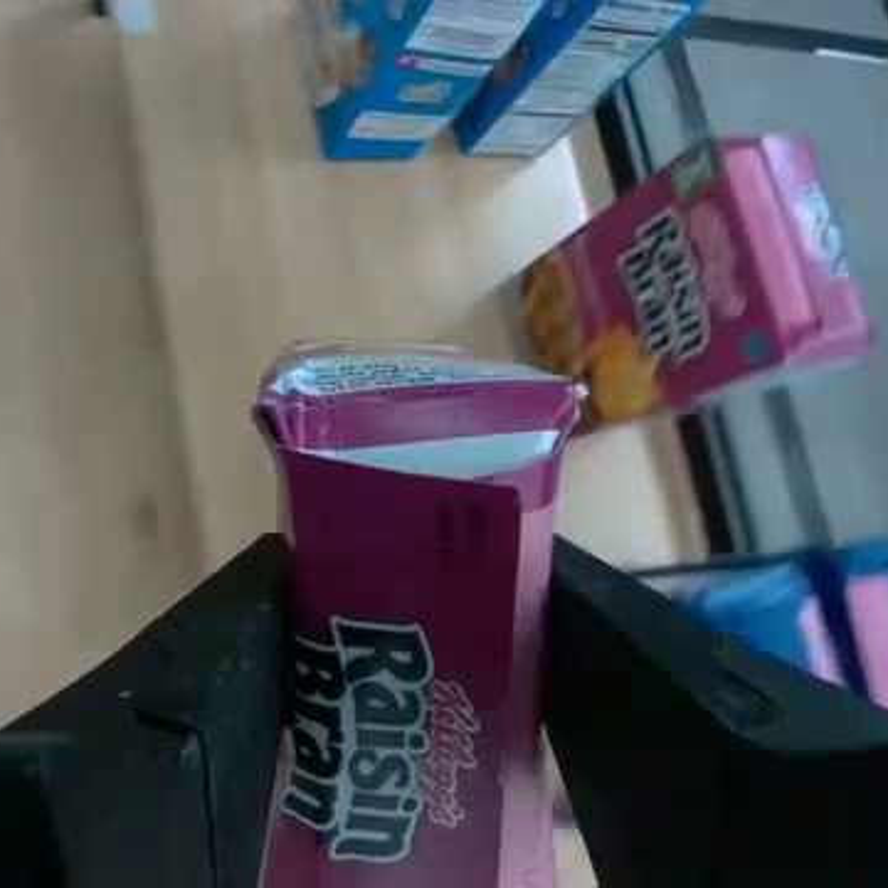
What would the pink Raisin Bran cereal box @ (691,297) measure tip to tip?
4.6 inches.
Along the viewing direction, how far away is the pink Raisin Bran cereal box @ (691,297)?
9.9 inches.
open gripper how much for the pink Raisin Bran cereal box @ (691,297)?
2.9 inches.
